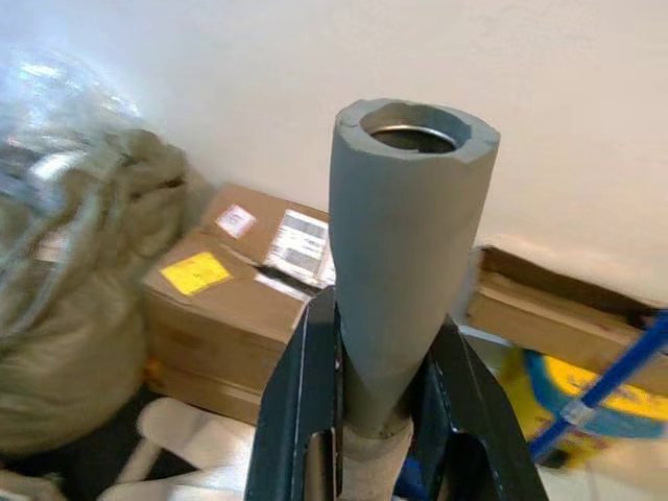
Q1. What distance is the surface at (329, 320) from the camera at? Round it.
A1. Its depth is about 8 centimetres.

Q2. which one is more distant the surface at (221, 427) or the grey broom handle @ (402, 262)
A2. It's the surface at (221, 427).

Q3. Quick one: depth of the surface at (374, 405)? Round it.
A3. 8 centimetres.

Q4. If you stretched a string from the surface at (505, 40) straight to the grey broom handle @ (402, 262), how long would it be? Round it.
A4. 66 centimetres or so.

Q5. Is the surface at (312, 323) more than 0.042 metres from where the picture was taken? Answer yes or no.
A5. yes

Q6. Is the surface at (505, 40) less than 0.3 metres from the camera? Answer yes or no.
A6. no

